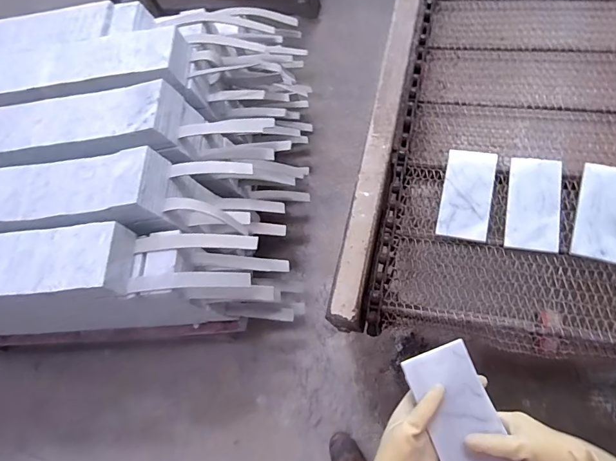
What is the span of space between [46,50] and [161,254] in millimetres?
795

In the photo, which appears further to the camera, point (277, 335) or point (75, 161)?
point (277, 335)

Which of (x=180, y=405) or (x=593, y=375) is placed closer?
(x=593, y=375)

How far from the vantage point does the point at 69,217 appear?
1041mm

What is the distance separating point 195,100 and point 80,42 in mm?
392

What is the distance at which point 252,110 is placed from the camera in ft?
4.493

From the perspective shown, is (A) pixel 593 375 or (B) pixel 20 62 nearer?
(A) pixel 593 375

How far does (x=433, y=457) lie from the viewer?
0.430 m

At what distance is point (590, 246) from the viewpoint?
54.8 centimetres

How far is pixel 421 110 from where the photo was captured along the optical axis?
28.39 inches

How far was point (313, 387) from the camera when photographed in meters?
1.324

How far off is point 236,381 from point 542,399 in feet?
3.324

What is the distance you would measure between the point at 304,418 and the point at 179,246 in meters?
0.708

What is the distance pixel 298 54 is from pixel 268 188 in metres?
0.543

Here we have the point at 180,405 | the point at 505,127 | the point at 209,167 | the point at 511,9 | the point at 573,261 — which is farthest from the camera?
the point at 180,405

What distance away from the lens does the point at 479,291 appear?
571 mm

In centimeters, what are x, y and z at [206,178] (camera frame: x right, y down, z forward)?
(-30.0, -15.6, 127.7)

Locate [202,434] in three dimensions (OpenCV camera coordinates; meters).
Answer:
(-0.344, 0.690, 1.350)

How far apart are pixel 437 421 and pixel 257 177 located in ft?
3.331

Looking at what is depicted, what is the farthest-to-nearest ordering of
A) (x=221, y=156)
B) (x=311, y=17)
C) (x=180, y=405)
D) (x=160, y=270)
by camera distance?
(x=311, y=17)
(x=180, y=405)
(x=221, y=156)
(x=160, y=270)

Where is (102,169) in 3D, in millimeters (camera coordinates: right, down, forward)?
(-495, -144, 1058)

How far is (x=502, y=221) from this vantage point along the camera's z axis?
60.5 cm

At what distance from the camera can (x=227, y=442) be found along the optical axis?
131.2 centimetres
